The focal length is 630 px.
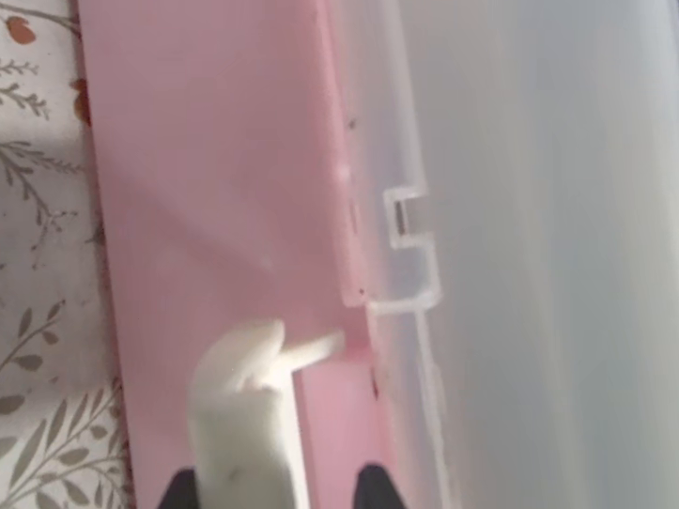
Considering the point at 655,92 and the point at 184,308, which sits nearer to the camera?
the point at 655,92

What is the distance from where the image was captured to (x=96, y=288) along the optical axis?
0.15m

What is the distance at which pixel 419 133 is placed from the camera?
119 mm

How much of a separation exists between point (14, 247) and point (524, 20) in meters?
0.11

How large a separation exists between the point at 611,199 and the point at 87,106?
121mm

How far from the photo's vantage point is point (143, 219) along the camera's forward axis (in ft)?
0.49

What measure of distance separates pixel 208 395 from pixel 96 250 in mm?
79

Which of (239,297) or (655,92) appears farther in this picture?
(239,297)

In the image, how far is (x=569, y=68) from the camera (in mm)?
113

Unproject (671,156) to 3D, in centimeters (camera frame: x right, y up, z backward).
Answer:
(5.7, 1.7, -11.4)

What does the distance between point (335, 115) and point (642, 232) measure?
0.186ft

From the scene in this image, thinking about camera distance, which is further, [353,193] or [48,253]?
[48,253]

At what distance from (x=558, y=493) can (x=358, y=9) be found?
89 millimetres

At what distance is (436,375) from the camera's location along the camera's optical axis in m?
0.12

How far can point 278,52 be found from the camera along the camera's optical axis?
12.5 cm

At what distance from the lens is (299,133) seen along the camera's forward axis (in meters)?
0.13

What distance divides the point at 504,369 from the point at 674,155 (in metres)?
0.05

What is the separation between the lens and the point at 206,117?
0.14 m

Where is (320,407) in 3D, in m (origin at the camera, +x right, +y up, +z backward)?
(-0.004, -0.026, -0.128)

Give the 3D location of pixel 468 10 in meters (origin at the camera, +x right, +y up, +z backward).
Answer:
(0.024, 0.042, -0.115)

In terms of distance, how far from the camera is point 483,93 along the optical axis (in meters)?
0.12
